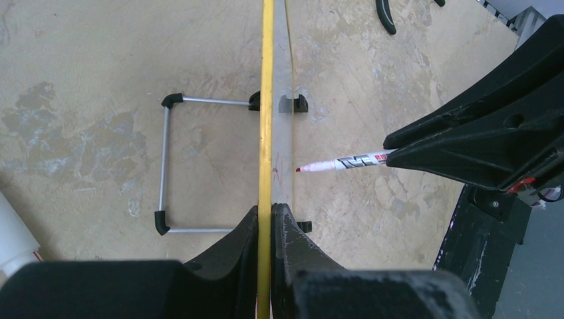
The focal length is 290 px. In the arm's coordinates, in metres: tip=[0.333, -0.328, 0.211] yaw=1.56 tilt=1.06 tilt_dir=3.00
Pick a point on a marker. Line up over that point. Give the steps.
Marker: at (372, 159)
Where the gripper would land: (241, 214)
Offset right in the image ≈ 0.087 m
Offset up in the image ≈ 0.040 m
Image right, in the arm's axes = (cos(yaw), sin(yaw)) = (cos(1.56), sin(1.56)) = (0.011, 1.000)
Image up, in the arm's axes = (-sin(yaw), cos(yaw)) = (-1.000, 0.011)
Move = offset right × image right + offset up × image up = 0.087 × (0.011, 1.000) + 0.040 × (-1.000, 0.011) = (-0.039, 0.087) m
Goal = tip + move = (0.333, -0.328) + (-0.039, 0.087) = (0.294, -0.241) m
Length of the move = √((-0.039)² + 0.087²) = 0.095 m
Lined up before the move (within 0.02 m)? 0.095 ≥ 0.02, so no
